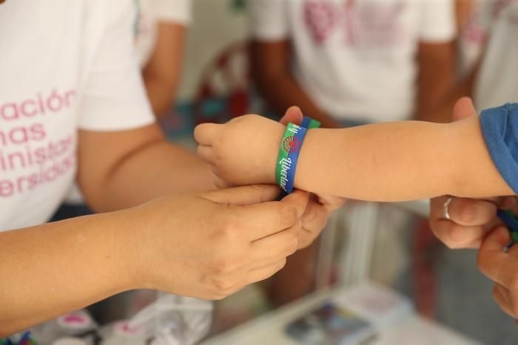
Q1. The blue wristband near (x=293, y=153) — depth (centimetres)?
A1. 61.5 cm from the camera.

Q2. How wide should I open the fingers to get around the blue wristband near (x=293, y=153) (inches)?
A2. 0.5 in wide.

